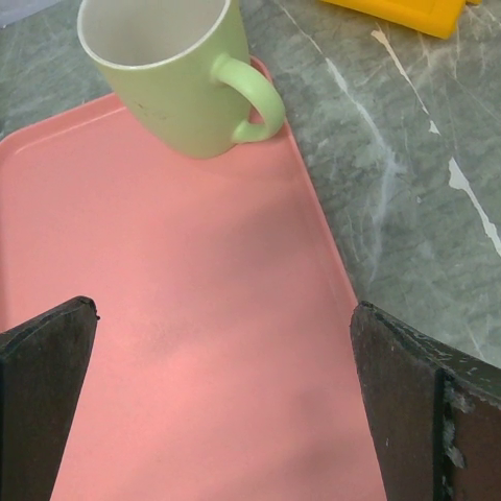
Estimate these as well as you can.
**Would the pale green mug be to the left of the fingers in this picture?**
Yep

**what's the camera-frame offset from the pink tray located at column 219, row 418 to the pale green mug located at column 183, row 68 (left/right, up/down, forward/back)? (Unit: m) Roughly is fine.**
Left 0.02 m; up 0.18 m; back 0.04 m

